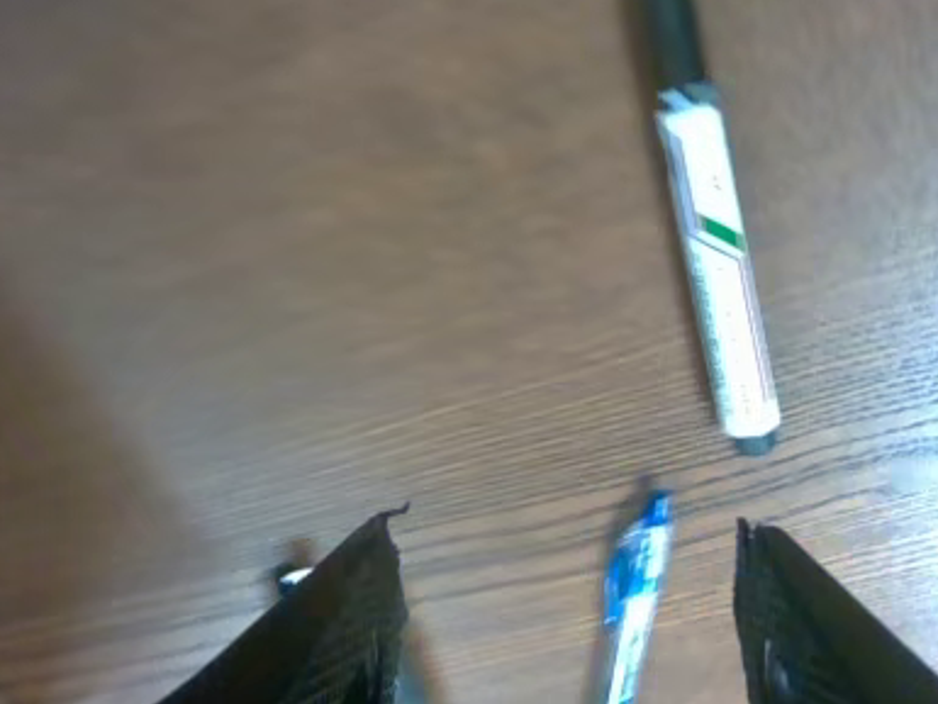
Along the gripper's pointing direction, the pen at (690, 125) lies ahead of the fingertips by thirteen centimetres.
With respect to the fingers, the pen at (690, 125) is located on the right.
